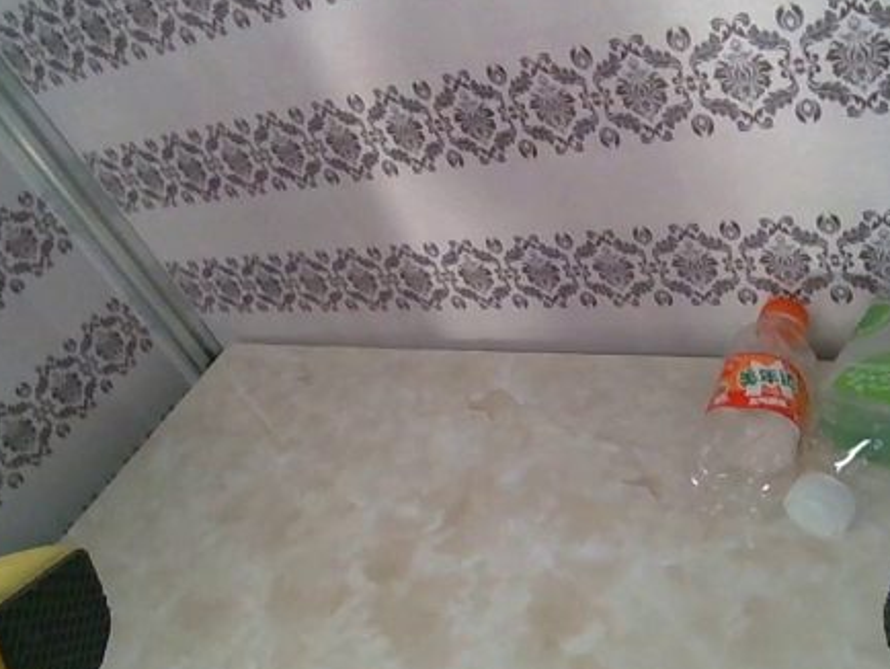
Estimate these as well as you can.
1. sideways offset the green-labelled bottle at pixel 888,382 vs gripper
Approximately 21.0 centimeters to the right.
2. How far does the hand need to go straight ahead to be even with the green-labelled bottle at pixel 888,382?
About 29.1 centimeters.
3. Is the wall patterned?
Yes, it is patterned.
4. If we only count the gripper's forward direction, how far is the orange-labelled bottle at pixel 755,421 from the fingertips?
Estimated 29.9 centimeters.
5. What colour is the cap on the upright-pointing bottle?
The cap is orange.
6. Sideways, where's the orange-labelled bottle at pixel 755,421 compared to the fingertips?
14.5 centimeters to the right.
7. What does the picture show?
Plastic bottles lie at the right of a mottled beige surface, in front of a wall with dark ornate patterned bands.
